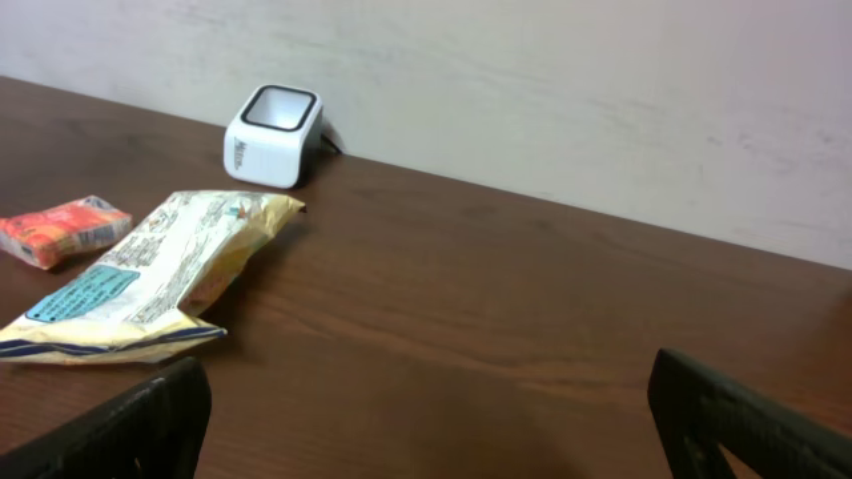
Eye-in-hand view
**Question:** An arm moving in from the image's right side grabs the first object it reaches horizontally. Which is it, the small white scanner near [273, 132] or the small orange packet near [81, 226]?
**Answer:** the small white scanner

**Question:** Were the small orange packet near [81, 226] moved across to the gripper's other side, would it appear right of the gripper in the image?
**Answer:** yes

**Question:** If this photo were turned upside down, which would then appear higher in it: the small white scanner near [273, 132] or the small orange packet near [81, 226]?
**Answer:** the small orange packet

